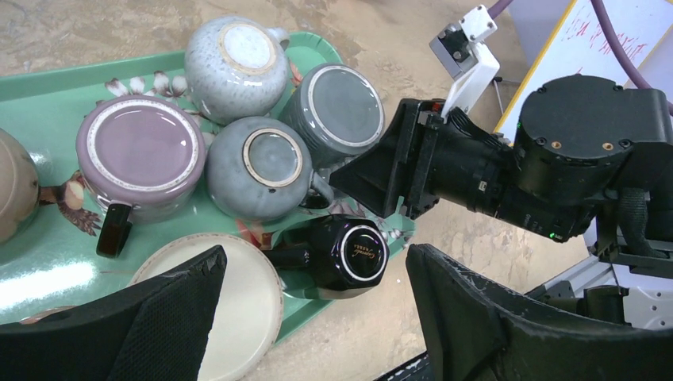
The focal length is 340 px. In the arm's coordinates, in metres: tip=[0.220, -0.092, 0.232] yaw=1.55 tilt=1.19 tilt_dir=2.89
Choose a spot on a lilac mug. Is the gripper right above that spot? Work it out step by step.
Lilac mug: pixel (141, 147)
Where the gripper would land: (250, 269)
Offset right in the image ~ -0.080 m
Offset up in the image ~ 0.082 m
Image right, in the arm's axes = (cos(yaw), sin(yaw)) = (cos(1.55), sin(1.55)) = (0.021, 1.000)
Image up, in the arm's axes = (-sin(yaw), cos(yaw)) = (-1.000, 0.021)
Move = offset right * image right + offset up * image up = -0.080 * (0.021, 1.000) + 0.082 * (-1.000, 0.021) = (-0.084, -0.078) m
New position = tip + move = (0.220, -0.092) + (-0.084, -0.078) = (0.136, -0.170) m
Distance to move = sqrt((-0.084)**2 + (-0.078)**2) = 0.115 m
Lined up (within 0.02 m)? 0.115 >= 0.02, so no
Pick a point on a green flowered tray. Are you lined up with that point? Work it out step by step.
Green flowered tray: pixel (55, 273)
Where the gripper would land: (250, 269)
Offset right in the image ~ -0.126 m
Offset up in the image ~ -0.003 m
Image right, in the arm's axes = (cos(yaw), sin(yaw)) = (cos(1.55), sin(1.55)) = (0.021, 1.000)
Image up, in the arm's axes = (-sin(yaw), cos(yaw)) = (-1.000, 0.021)
Move = offset right * image right + offset up * image up = -0.126 * (0.021, 1.000) + (-0.003) * (-1.000, 0.021) = (0.000, -0.126) m
New position = tip + move = (0.220, -0.092) + (0.000, -0.126) = (0.220, -0.218) m
Distance to move = sqrt(0.000**2 + (-0.126)**2) = 0.126 m
Lined up (within 0.02 m)? 0.126 >= 0.02, so no
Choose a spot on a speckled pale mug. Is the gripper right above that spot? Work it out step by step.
Speckled pale mug: pixel (236, 65)
Where the gripper would land: (250, 269)
Offset right in the image ~ -0.022 m
Offset up in the image ~ 0.174 m
Image right, in the arm's axes = (cos(yaw), sin(yaw)) = (cos(1.55), sin(1.55)) = (0.021, 1.000)
Image up, in the arm's axes = (-sin(yaw), cos(yaw)) = (-1.000, 0.021)
Move = offset right * image right + offset up * image up = -0.022 * (0.021, 1.000) + 0.174 * (-1.000, 0.021) = (-0.174, -0.018) m
New position = tip + move = (0.220, -0.092) + (-0.174, -0.018) = (0.046, -0.110) m
Distance to move = sqrt((-0.174)**2 + (-0.018)**2) = 0.175 m
Lined up (within 0.02 m)? 0.175 >= 0.02, so no
